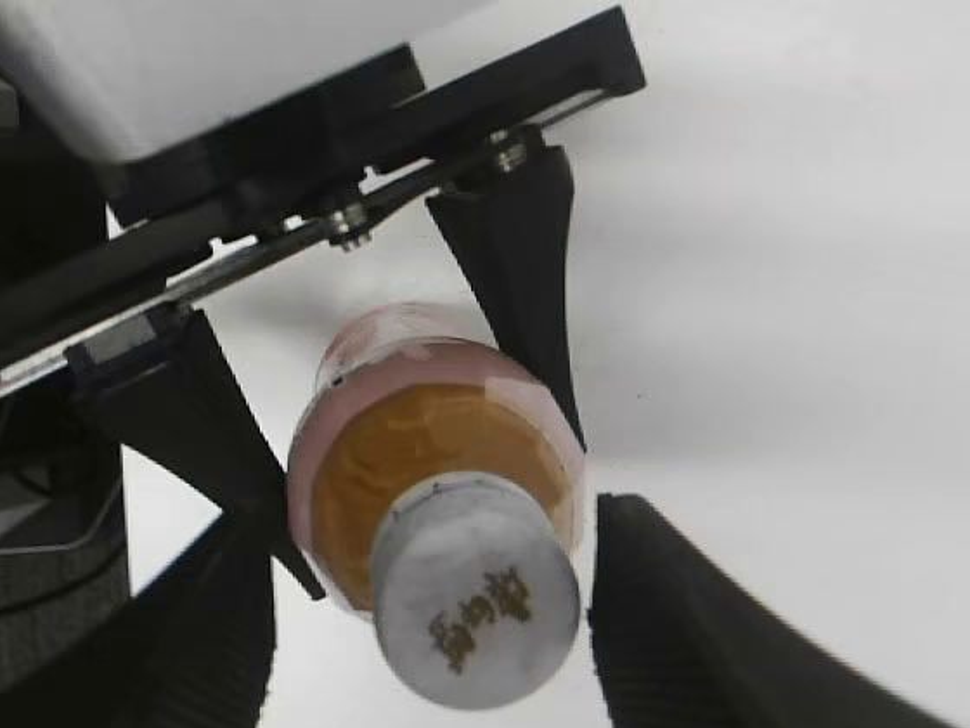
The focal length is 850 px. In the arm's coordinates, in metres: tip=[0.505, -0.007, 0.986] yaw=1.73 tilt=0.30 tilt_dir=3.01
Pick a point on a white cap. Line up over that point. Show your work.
White cap: at (477, 607)
Where the gripper would land: (439, 562)
Error right in the image ≈ 0.005 m
Error up in the image ≈ -0.003 m
Image right, in the arm's axes = (cos(yaw), sin(yaw)) = (cos(1.73), sin(1.73)) = (-0.159, 0.987)
Image up, in the arm's axes = (-sin(yaw), cos(yaw)) = (-0.987, -0.159)
Move = error right * image right + error up * image up = 0.005 * (-0.159, 0.987) + (-0.003) * (-0.987, -0.159) = (0.002, 0.005) m
Goal = tip + move = (0.505, -0.007) + (0.002, 0.005) = (0.507, -0.002) m
Distance to move = sqrt(0.002^2 + 0.005^2) = 0.005 m
Lined up to begin with (within 0.02 m)? 0.005 < 0.02, so yes
